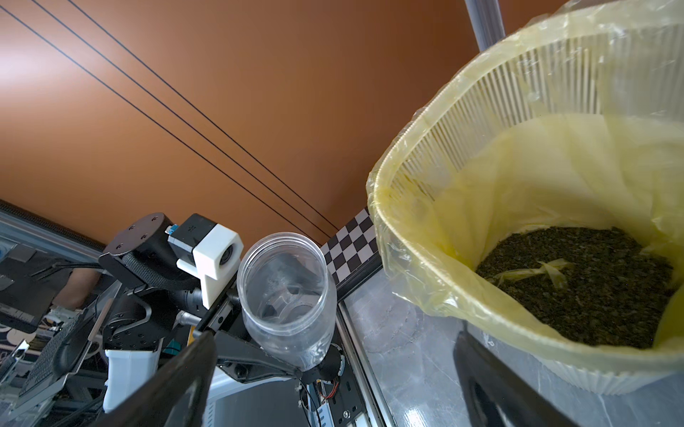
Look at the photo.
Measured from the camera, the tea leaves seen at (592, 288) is 30.5 cm away.
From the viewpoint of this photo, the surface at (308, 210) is 69.4 cm away.
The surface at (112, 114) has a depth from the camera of 45.9 cm.
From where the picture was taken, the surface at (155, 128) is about 49.1 cm away.
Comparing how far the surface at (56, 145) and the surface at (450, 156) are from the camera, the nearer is the surface at (450, 156).
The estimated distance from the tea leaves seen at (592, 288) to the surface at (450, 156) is 24.2 cm.
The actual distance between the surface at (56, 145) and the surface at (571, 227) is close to 90.6 cm.
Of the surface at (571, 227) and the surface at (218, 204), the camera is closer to the surface at (571, 227).
